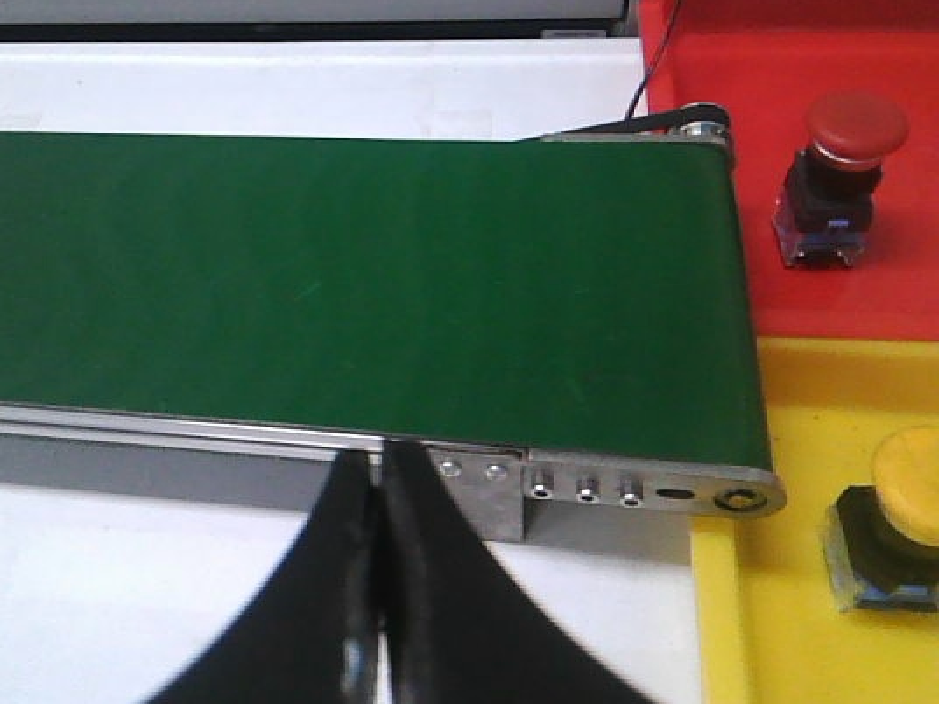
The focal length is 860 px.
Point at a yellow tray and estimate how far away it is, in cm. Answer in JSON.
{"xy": [785, 655], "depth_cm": 29.8}
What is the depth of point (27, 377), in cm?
32.7
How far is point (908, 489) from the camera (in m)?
0.254
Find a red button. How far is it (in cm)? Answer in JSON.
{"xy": [859, 126], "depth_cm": 34.9}
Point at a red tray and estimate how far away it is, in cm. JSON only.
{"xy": [769, 39], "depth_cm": 50.1}
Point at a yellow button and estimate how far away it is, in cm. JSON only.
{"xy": [906, 459], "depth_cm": 26.0}
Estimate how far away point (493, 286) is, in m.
0.329
